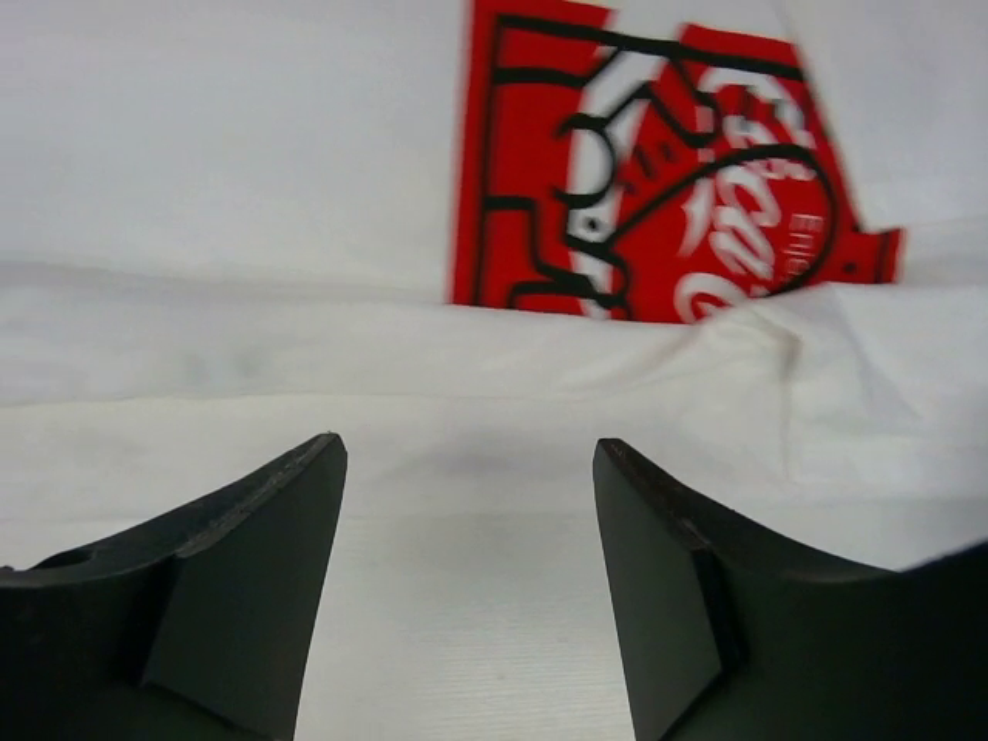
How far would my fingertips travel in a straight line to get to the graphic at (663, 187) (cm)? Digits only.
20.8
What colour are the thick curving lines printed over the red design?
Black
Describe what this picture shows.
Two dark gripper fingers point towards a wrinkled white cloth with a red, black and white printed design on it.
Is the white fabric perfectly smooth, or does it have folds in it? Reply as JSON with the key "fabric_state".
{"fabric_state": "has folds"}
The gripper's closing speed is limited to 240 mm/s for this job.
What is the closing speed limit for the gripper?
240 mm/s
